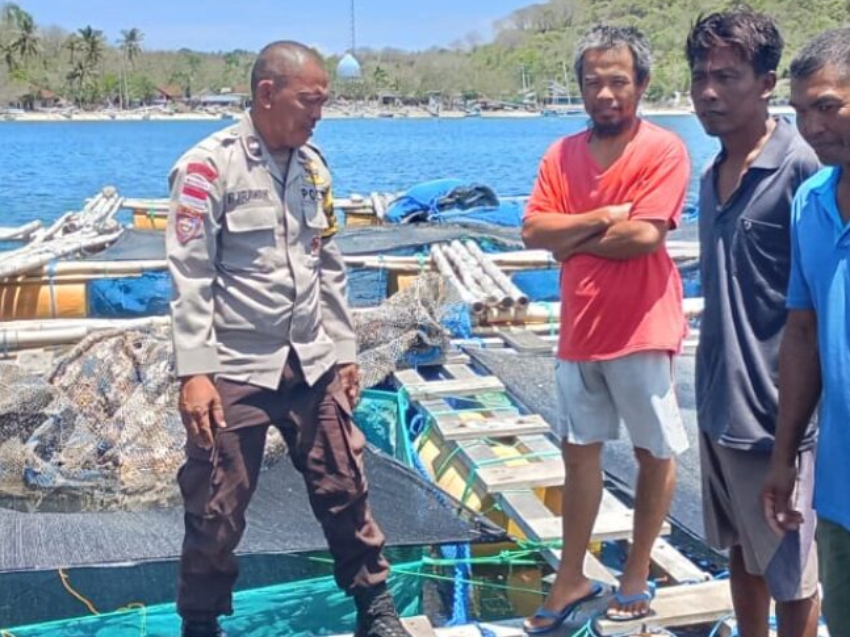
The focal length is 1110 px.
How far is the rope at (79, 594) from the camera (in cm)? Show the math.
Endpoints: (57, 569), (93, 615)
True size ≈ 23.7 cm
Size in the image = sqrt((93 - 57)^2 + (615 - 569)^2) = 58 px
Distance = focal length * true size / size in the image = 1110 * 23.7 / 58 = 453.6 cm
